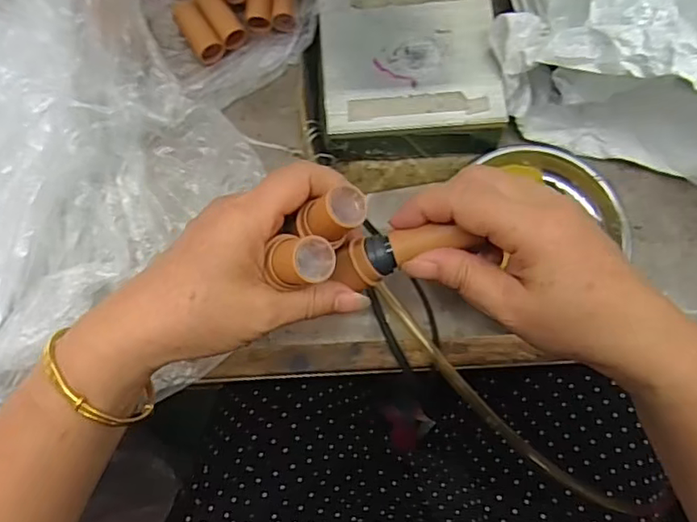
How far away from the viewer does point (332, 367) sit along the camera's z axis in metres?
0.376

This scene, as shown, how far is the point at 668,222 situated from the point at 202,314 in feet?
1.138

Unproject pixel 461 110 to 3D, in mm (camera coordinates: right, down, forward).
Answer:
(75, -101, 387)

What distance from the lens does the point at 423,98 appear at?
38.8cm

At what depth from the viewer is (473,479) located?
17.76 inches

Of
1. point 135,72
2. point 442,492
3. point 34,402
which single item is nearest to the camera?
point 34,402

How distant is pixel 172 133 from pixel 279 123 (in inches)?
3.24

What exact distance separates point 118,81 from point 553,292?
1.008ft

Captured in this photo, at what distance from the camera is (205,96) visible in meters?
0.432

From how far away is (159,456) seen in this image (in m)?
0.752

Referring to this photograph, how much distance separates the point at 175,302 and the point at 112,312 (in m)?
0.031

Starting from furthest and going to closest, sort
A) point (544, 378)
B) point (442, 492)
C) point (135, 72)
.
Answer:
point (544, 378) → point (442, 492) → point (135, 72)

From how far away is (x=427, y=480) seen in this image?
1.442ft

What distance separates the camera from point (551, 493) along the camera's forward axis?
0.455 metres

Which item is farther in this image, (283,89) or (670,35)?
(283,89)

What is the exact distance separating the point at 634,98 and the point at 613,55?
0.282ft

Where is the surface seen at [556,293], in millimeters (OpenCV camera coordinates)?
(90, 14, 249)

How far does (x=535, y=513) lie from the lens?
424 mm

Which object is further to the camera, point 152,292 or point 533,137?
point 533,137

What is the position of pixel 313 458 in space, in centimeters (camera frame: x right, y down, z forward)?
(-2.8, 15.9, 45.9)

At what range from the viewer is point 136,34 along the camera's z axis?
0.381 metres

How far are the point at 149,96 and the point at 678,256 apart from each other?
38.7cm

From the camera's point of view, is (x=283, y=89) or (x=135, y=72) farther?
(x=283, y=89)
